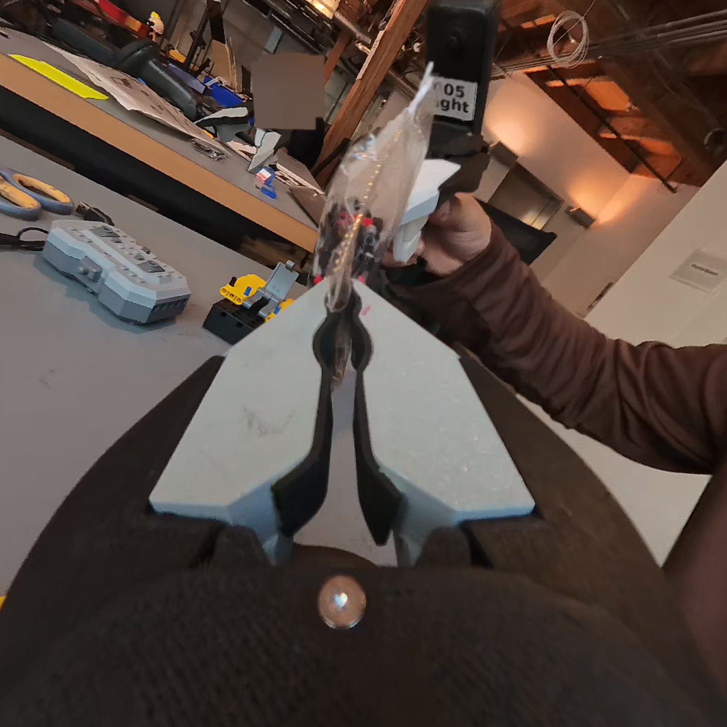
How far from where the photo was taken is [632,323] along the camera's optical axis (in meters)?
2.76

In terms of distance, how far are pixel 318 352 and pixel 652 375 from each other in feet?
1.42

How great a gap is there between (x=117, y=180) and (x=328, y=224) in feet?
1.72

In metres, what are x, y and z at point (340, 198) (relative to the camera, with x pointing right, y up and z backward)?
(-0.008, 0.056, -0.130)

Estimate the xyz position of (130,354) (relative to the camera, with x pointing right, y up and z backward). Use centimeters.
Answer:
(-15.7, 0.8, -26.5)

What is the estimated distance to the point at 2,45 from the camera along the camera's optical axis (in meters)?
0.40

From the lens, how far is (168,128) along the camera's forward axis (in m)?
0.56

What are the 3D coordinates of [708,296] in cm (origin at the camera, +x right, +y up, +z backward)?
(198.8, 41.0, -240.7)

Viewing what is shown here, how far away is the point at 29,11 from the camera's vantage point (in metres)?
0.64

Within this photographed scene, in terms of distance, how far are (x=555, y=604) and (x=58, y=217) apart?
1.492 ft

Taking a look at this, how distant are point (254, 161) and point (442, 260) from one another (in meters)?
0.46

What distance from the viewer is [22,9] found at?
622mm

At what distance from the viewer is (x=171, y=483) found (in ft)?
0.23

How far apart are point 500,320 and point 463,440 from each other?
0.33 m

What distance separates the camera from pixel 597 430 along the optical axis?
45.3 centimetres

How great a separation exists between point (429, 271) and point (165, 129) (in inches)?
17.87

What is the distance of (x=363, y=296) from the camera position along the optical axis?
0.387 feet

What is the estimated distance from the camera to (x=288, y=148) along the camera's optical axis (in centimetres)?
257.4
